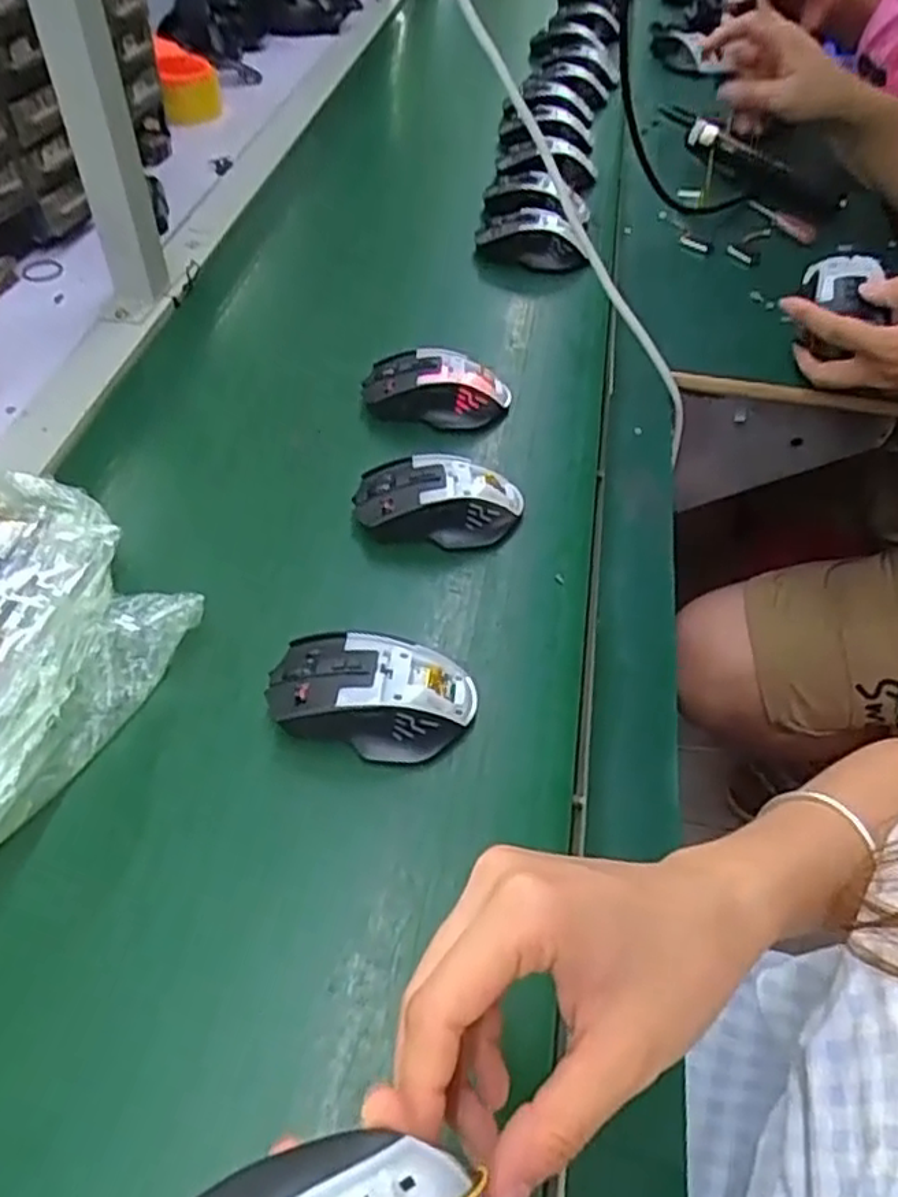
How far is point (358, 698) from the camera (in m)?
0.43
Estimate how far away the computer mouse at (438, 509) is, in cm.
56.2
